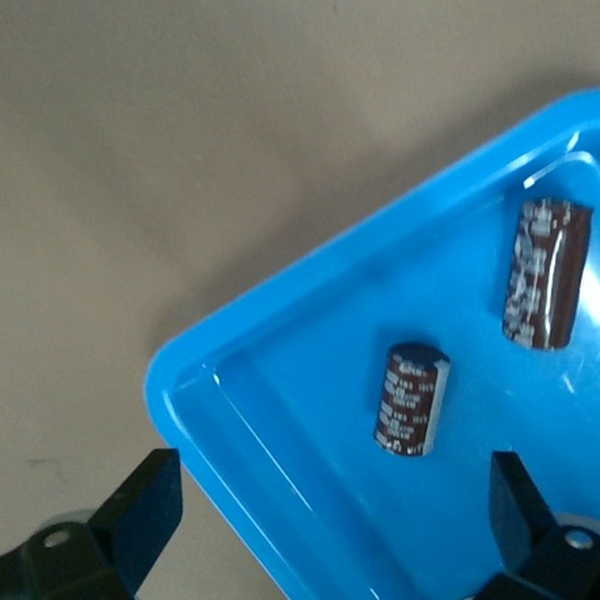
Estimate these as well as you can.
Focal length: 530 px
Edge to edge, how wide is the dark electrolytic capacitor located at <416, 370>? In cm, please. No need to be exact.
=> From the image, the width of the dark electrolytic capacitor located at <416, 370> is estimated at 3 centimetres.
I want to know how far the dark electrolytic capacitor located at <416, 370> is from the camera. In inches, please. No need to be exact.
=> The estimated depth of the dark electrolytic capacitor located at <416, 370> from the camera is 9 inches.
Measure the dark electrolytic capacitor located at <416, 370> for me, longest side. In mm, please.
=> The true length of the dark electrolytic capacitor located at <416, 370>, not its pixel size, is 52 millimetres.
